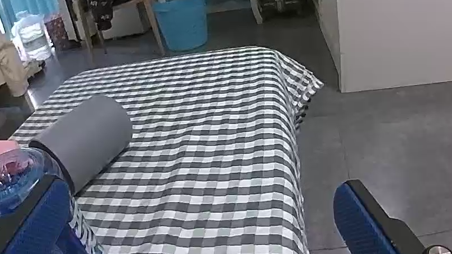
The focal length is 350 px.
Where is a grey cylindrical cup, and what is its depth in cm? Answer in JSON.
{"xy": [86, 137], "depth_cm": 32.1}
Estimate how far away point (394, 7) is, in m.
1.122
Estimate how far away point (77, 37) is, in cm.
283.8
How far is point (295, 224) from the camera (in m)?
0.250
